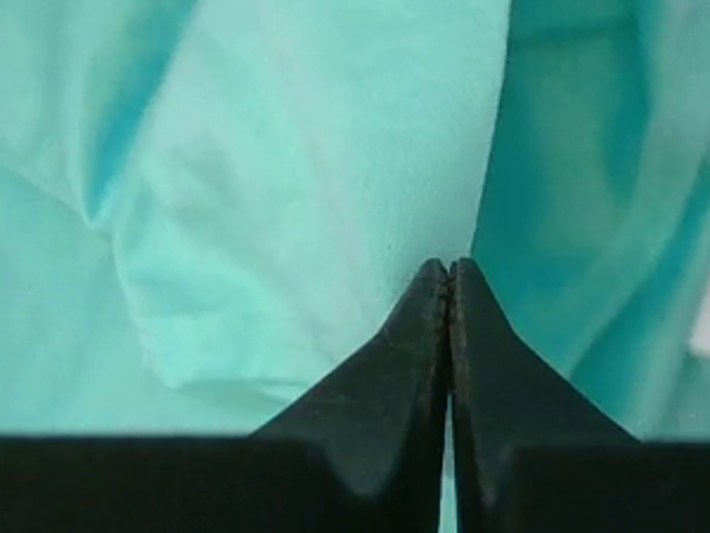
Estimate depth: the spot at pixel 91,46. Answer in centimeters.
The spot at pixel 91,46 sits about 29.9 centimeters away.

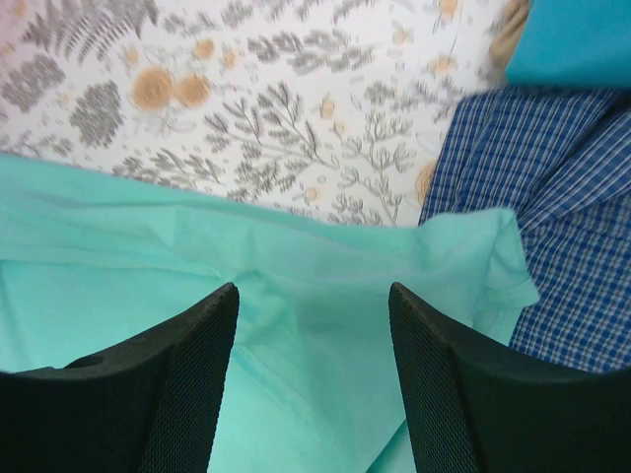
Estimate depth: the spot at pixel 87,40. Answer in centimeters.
The spot at pixel 87,40 sits about 25.4 centimeters away.

